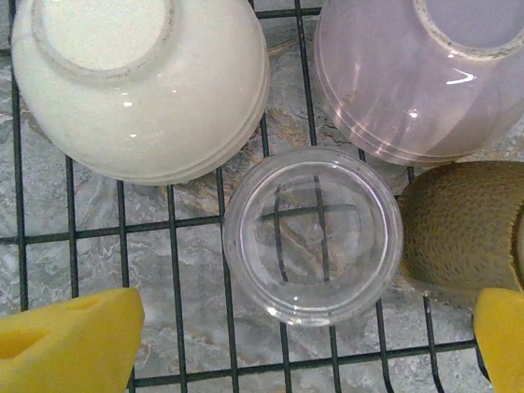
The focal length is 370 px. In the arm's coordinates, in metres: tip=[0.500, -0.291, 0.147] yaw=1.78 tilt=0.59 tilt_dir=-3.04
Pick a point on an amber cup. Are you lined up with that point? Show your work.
Amber cup: pixel (495, 227)
Where the gripper would land: (304, 293)
Error right in the image ≈ 0.064 m
Error up in the image ≈ 0.020 m
Image right, in the arm's axes = (cos(yaw), sin(yaw)) = (cos(1.78), sin(1.78)) = (-0.208, 0.978)
Image up, in the arm's axes = (-sin(yaw), cos(yaw)) = (-0.978, -0.208)
Move = error right × image right + error up × image up = 0.064 × (-0.208, 0.978) + 0.020 × (-0.978, -0.208) = (-0.033, 0.058) m
New position = tip + move = (0.500, -0.291) + (-0.033, 0.058) = (0.467, -0.233) m
Distance to move = √((-0.033)² + 0.058²) = 0.067 m
Lined up (within 0.02 m)? 0.067 ≥ 0.02, so no
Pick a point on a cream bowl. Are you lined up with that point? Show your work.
Cream bowl: pixel (140, 63)
Where the gripper would land: (304, 293)
Error right in the image ≈ -0.058 m
Error up in the image ≈ 0.078 m
Image right, in the arm's axes = (cos(yaw), sin(yaw)) = (cos(1.78), sin(1.78)) = (-0.208, 0.978)
Image up, in the arm's axes = (-sin(yaw), cos(yaw)) = (-0.978, -0.208)
Move = error right × image right + error up × image up = -0.058 × (-0.208, 0.978) + 0.078 × (-0.978, -0.208) = (-0.064, -0.073) m
New position = tip + move = (0.500, -0.291) + (-0.064, -0.073) = (0.436, -0.364) m
Distance to move = √((-0.064)² + (-0.073)²) = 0.097 m
Lined up (within 0.02 m)? 0.097 ≥ 0.02, so no
